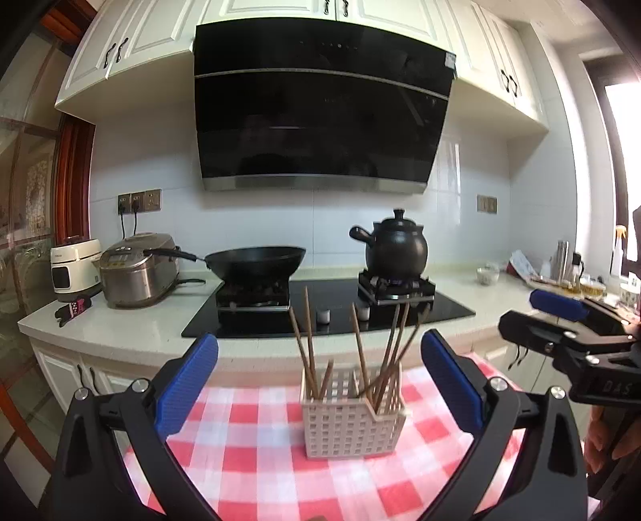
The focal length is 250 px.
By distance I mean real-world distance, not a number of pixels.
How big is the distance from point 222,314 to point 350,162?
2.201ft

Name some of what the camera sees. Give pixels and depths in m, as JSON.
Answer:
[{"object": "red-checked cloth", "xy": [248, 453], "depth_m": 0.306}]

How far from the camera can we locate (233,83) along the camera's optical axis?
0.601m

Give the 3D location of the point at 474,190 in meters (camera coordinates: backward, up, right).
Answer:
(-1.112, 0.395, 0.839)

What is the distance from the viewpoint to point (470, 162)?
107.7 centimetres

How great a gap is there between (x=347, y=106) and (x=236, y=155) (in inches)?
16.49

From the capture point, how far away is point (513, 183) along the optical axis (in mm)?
1108

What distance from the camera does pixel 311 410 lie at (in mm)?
274

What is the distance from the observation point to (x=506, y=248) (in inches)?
47.85

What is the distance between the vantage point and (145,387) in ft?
0.207

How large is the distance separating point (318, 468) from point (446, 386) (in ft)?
1.111

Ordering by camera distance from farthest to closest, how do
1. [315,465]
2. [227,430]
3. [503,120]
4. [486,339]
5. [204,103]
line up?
[503,120], [204,103], [486,339], [227,430], [315,465]

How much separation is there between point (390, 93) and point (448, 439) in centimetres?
96.8

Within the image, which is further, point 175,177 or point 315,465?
point 175,177

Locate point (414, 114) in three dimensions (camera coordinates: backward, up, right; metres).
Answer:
(-0.736, 0.542, 0.343)

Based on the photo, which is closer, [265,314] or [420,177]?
[265,314]

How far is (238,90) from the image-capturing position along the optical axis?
0.620m

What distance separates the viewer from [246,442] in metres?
0.331
